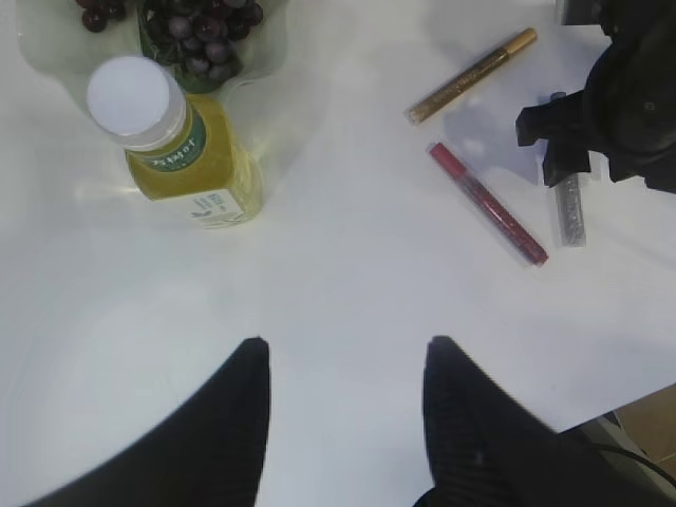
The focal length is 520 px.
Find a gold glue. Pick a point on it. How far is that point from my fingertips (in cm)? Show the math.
Where the fingertips would meet: pixel (348, 373), depth ~ 12.0 cm
Gold glue: pixel (471, 74), depth ~ 43.9 cm
Ahead = object depth - fingertip depth = 43.9 - 12.0 = 31.9 cm
Right of the fingertips ~ 10.9 cm
Down from the fingertips ~ -16.8 cm
Straight-line distance = sqrt(ahead**2 + right**2 + down**2) = sqrt(31.9**2 + 10.9**2 + (-16.8)**2) = 37.7 cm
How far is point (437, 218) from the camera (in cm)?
43.5
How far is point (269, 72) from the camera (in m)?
0.405
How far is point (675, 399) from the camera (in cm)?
109.1
